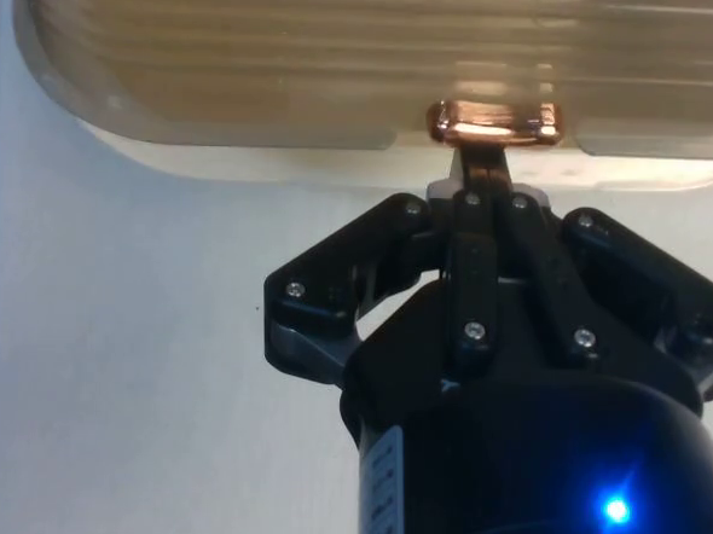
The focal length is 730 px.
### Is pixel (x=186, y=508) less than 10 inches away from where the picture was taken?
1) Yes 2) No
2

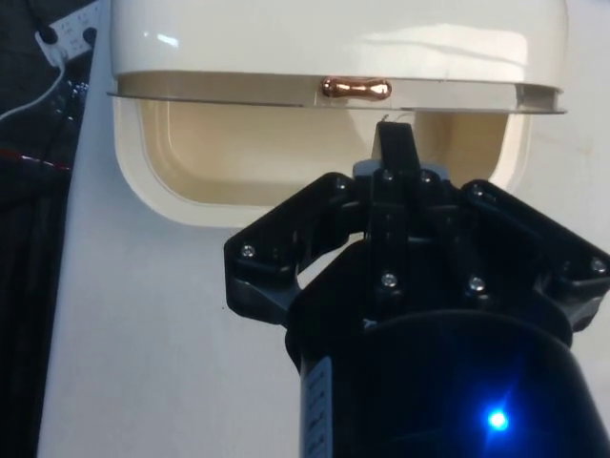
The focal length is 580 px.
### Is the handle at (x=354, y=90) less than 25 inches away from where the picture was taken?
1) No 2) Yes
2

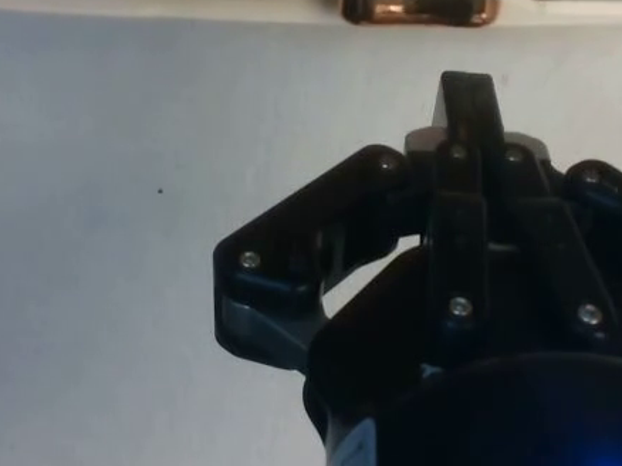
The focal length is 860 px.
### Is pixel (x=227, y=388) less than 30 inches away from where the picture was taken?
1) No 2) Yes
2

